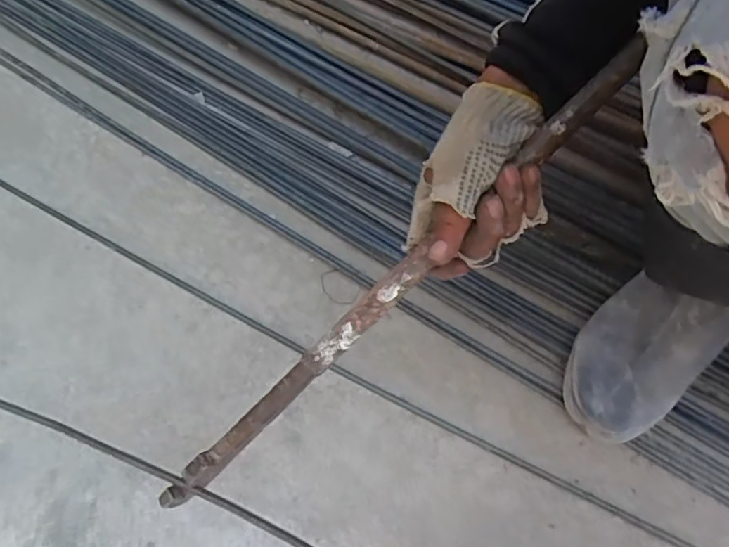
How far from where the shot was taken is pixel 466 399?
0.540 metres

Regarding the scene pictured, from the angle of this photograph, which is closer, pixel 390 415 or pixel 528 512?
pixel 528 512

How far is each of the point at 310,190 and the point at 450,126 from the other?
0.967 ft

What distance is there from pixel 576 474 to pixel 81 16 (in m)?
0.869

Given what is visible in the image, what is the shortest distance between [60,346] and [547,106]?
0.522 m

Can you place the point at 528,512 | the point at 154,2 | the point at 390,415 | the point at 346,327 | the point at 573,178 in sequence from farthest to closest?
1. the point at 154,2
2. the point at 573,178
3. the point at 390,415
4. the point at 528,512
5. the point at 346,327

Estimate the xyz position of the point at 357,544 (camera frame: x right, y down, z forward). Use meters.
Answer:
(-0.005, 0.232, 0.482)

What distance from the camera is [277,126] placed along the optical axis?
0.715 metres

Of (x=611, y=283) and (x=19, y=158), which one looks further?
(x=19, y=158)

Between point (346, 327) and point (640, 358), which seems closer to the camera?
point (346, 327)

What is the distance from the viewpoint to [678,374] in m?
0.474

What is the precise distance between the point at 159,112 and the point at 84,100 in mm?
113

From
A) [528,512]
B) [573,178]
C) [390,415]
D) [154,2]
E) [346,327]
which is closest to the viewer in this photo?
[346,327]

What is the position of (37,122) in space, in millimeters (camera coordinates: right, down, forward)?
(-407, -189, 737)

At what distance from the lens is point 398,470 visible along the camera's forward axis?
1.677 feet

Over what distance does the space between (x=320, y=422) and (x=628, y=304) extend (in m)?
0.315

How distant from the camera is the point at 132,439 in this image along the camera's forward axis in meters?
0.536

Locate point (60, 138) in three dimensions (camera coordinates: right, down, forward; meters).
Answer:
(-0.376, -0.168, 0.730)

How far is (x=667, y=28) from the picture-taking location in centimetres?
18.4

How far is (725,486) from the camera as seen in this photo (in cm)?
48.0

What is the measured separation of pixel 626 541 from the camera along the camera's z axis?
46.6 cm

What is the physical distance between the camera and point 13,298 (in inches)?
24.91

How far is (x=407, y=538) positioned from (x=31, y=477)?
0.343 m
